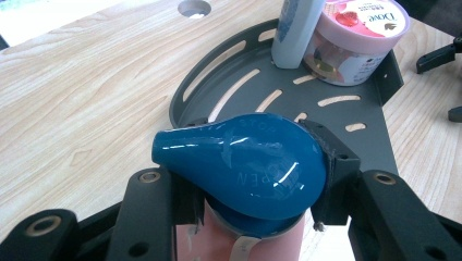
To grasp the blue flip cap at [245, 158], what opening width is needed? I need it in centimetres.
4.6
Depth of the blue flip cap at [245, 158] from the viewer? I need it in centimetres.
7.3
